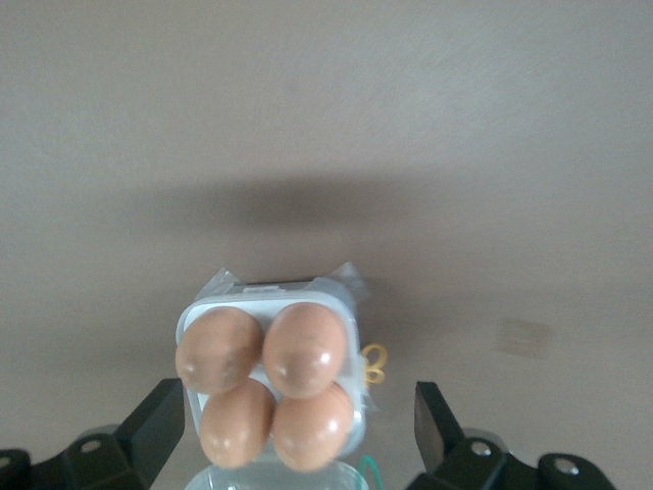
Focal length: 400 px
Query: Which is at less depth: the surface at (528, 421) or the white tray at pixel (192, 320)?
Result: The surface at (528, 421) and the white tray at pixel (192, 320) differ in depth, and the closer of them is the white tray at pixel (192, 320).
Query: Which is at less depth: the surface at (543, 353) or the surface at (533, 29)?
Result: The surface at (543, 353) and the surface at (533, 29) differ in depth, and the closer of them is the surface at (533, 29).
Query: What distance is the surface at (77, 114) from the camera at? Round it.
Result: The distance from the camera to the surface at (77, 114) is 9 in.
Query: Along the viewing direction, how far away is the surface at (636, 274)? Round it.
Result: The z-distance from the camera to the surface at (636, 274) is 9 in.
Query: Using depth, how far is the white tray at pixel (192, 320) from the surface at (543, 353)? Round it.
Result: The distance of the white tray at pixel (192, 320) from the surface at (543, 353) is about 8 in.
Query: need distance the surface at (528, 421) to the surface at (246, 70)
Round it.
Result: The surface at (528, 421) and the surface at (246, 70) sit about 11 in from each other.
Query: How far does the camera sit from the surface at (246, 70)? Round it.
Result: The surface at (246, 70) appears at a camera distance of 9 in.
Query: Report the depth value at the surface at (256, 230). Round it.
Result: The camera is separated from the surface at (256, 230) by 9 in.
